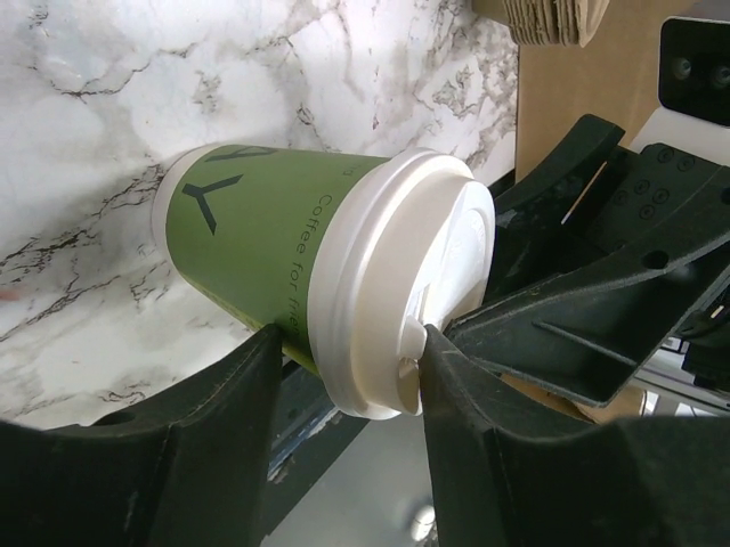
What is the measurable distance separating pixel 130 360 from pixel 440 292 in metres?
0.139

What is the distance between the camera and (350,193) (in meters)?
0.128

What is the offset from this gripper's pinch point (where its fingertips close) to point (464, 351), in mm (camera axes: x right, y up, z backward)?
(42, -8, -13)

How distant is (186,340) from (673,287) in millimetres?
211

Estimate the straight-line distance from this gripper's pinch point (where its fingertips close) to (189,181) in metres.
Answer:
0.086

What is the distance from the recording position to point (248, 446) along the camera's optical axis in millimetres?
102

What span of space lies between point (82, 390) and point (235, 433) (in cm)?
12.3

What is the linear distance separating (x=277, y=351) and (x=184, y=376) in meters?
0.112

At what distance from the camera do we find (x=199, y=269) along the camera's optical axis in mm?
165

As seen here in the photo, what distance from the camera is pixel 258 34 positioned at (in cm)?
19.8

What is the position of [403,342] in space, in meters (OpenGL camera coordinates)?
(0.010, -0.017, -0.122)

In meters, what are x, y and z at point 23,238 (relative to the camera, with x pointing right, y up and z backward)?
(-0.114, 0.013, -0.146)

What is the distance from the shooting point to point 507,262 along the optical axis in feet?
0.713

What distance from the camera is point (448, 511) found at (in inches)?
3.43

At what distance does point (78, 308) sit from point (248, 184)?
83 mm

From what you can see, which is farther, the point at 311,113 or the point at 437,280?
the point at 311,113

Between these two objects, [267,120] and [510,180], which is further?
[510,180]

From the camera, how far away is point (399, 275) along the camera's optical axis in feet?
0.389

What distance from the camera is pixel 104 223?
0.166 metres

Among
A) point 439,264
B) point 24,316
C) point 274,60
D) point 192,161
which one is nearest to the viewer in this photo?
point 439,264

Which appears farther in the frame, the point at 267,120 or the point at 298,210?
the point at 267,120

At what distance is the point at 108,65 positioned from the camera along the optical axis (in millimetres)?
151

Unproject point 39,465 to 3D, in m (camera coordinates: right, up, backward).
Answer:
(-0.032, -0.018, -0.043)

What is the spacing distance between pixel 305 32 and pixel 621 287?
18.5 centimetres

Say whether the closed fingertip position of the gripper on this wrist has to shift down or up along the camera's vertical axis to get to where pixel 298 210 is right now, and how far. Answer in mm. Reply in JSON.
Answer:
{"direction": "up", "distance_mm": 39}

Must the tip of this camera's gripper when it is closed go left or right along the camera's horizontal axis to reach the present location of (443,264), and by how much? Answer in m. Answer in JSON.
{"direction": "right", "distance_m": 0.029}

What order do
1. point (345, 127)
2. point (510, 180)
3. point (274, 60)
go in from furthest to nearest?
point (510, 180) → point (345, 127) → point (274, 60)
